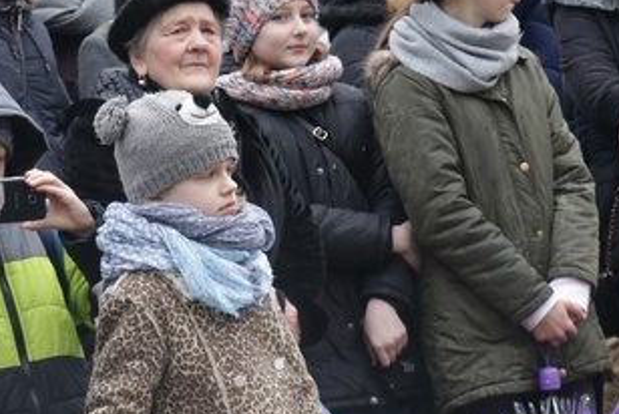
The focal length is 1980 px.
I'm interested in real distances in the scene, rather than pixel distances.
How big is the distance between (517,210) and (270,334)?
1.29 meters

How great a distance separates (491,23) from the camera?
613 centimetres

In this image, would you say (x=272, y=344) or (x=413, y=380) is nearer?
(x=272, y=344)

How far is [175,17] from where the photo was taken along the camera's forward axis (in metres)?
5.40

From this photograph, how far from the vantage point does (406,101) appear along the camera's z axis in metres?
5.93

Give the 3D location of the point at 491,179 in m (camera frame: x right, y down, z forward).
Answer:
(0.54, -0.08, 5.93)

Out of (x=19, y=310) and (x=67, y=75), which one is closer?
(x=19, y=310)

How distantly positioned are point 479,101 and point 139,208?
1524 millimetres

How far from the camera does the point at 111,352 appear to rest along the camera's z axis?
185 inches

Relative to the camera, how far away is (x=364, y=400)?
5.78m

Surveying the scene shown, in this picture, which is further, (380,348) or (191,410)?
(380,348)

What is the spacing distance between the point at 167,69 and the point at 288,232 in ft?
1.92

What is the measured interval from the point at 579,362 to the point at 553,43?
1731 millimetres

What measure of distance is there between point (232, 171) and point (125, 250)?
28.4 inches

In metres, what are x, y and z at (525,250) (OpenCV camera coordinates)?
(0.65, 0.13, 5.93)

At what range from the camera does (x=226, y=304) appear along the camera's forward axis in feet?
15.6

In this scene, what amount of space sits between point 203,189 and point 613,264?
2143 millimetres

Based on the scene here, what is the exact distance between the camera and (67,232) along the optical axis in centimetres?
536

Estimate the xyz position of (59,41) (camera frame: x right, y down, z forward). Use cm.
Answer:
(-88, -58, 692)

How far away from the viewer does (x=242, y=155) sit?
5.54 metres

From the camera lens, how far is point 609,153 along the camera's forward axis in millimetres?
6704
